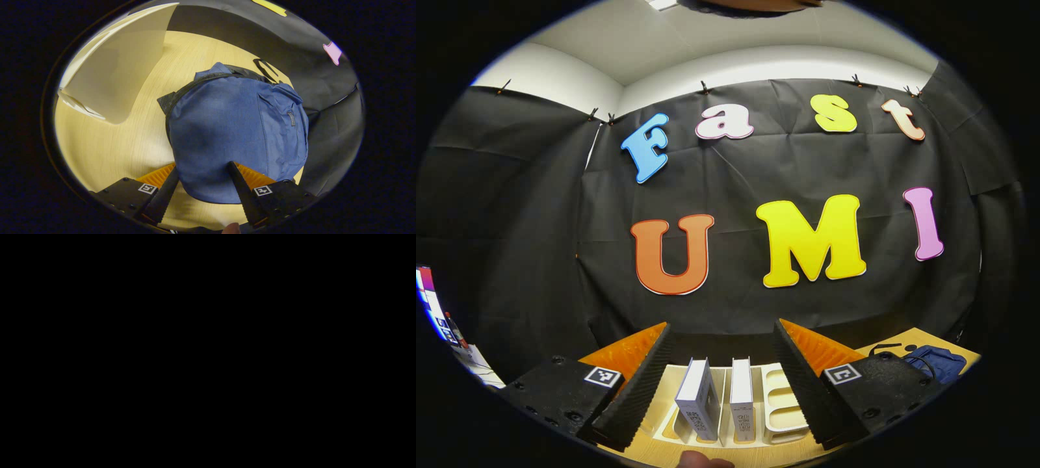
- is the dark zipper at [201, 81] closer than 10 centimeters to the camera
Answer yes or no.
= No.
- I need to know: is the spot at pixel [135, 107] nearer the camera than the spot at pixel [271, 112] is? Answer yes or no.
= Yes.
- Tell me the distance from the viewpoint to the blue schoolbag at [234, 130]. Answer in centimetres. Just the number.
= 16.4
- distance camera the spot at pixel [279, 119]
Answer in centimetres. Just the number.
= 21.4
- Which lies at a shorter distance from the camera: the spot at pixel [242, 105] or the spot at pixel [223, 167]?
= spot at pixel [223, 167]
